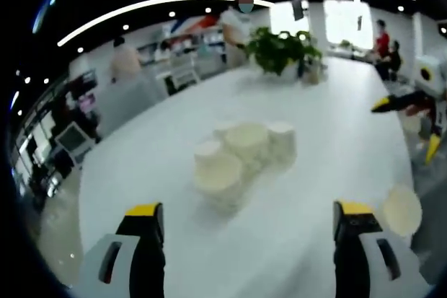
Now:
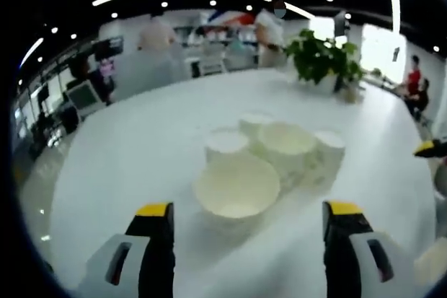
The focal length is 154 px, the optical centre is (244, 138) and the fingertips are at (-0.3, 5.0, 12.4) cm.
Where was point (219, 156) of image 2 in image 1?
[203, 158]
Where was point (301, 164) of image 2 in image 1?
[262, 150]
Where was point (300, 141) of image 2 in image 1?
[257, 133]
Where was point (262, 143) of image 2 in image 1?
[230, 143]
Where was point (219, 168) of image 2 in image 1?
[205, 166]
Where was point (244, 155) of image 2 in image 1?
[218, 155]
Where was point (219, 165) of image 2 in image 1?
[204, 164]
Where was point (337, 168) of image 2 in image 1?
[292, 147]
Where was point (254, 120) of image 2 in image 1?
[224, 127]
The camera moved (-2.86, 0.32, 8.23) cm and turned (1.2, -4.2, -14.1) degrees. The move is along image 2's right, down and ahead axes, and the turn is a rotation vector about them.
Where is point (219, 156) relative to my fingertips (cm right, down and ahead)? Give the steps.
Match in image 1: (203, 158)
Lens distortion: small
Without the rotation = (203, 158) rotated by (-1.2, 4.2, 14.1) degrees = (211, 152)
Shift in x = 211 - 219 = -8 px, too small to triangulate
Estimated depth: about 15.9 cm
Right of the camera = (x - centre x) * depth / focal length = (219 - 244) * 15.9 / 154 = -2.6 cm
Down from the camera = (y - centre y) * depth / focal length = (156 - 138) * 15.9 / 154 = 1.9 cm
Offset = (right, down, depth) - fingertips = (-2.6, 1.9, 15.9) - (-0.3, 5.0, 12.4) = (-2.3, -3.1, 3.5) cm
Is that point where the fingertips would close? no
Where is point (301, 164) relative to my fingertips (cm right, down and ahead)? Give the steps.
Match in image 1: (262, 150)
Lens distortion: too large to triangulate
Estimated depth: about 18.4 cm
Right of the camera: about 7.2 cm
Down from the camera: about 3.3 cm
Offset = (right, down, depth) - fingertips = (7.2, 3.3, 18.4) - (-0.3, 5.0, 12.4) = (7.5, -1.7, 6.0) cm
Is that point where the fingertips would close? no
